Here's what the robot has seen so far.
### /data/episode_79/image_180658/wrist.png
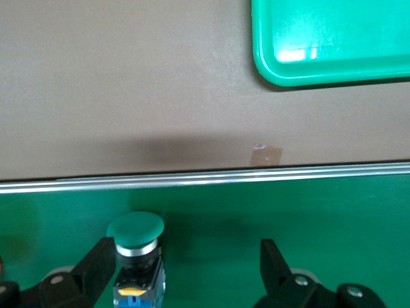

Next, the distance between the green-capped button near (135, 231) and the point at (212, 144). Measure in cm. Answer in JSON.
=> {"answer_cm": 11.3}
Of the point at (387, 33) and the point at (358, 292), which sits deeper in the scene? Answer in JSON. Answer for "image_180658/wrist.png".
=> {"answer": "point at (387, 33)"}
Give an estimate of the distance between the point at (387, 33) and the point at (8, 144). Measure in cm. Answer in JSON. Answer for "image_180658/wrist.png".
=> {"answer_cm": 38.8}
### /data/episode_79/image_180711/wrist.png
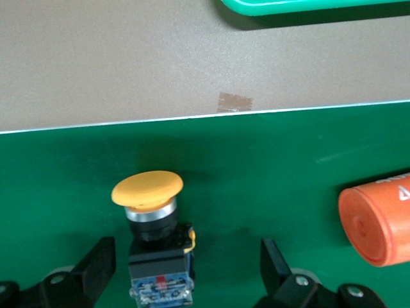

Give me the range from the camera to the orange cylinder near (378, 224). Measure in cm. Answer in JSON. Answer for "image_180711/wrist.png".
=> {"answer_cm": 13.5}
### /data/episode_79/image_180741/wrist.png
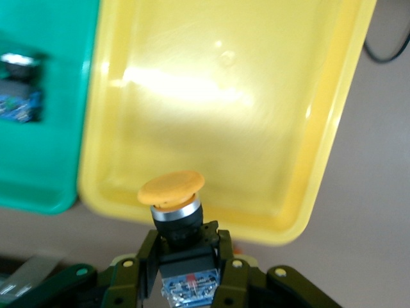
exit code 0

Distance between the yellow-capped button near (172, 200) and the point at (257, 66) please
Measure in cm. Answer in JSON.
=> {"answer_cm": 20.6}
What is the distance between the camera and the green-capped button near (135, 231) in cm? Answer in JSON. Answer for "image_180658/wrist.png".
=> {"answer_cm": 18.0}
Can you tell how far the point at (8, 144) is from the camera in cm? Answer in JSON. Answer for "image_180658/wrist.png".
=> {"answer_cm": 25.8}
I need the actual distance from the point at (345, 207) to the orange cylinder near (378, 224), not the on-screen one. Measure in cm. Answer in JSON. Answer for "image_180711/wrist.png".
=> {"answer_cm": 2.4}
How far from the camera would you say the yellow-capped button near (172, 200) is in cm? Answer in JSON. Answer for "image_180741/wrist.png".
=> {"answer_cm": 13.7}
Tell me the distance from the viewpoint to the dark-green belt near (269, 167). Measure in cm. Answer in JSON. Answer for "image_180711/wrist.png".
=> {"answer_cm": 15.5}
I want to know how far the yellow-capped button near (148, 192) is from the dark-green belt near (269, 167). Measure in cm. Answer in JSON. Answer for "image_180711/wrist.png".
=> {"answer_cm": 7.5}
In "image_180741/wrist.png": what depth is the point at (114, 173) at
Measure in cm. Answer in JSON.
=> {"answer_cm": 29.8}
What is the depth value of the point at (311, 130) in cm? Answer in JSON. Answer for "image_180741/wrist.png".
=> {"answer_cm": 28.9}
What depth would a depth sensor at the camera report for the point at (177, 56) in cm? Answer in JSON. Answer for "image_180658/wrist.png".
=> {"answer_cm": 23.5}
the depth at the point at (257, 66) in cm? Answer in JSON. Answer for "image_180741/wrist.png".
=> {"answer_cm": 28.1}
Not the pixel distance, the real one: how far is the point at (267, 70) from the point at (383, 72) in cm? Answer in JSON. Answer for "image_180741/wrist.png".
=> {"answer_cm": 14.0}
